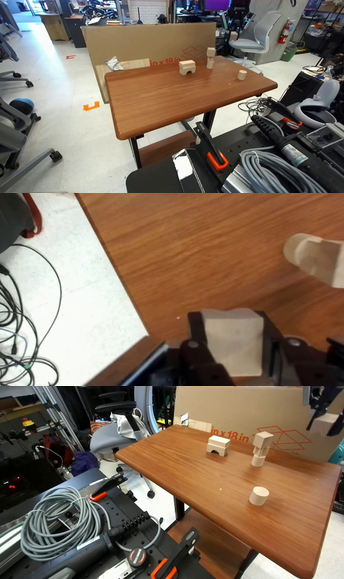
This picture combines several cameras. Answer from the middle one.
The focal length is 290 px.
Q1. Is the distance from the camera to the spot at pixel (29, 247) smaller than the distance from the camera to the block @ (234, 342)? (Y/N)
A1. N.

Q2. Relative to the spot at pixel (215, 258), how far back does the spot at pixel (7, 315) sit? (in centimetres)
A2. 81.3

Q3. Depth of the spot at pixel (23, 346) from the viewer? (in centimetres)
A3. 112.9

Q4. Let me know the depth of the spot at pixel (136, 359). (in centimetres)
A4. 11.2

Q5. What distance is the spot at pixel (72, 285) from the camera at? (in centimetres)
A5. 105.4

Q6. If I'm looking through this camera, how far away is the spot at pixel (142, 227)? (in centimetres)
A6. 27.7

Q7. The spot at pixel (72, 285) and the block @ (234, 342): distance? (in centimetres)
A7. 98.4

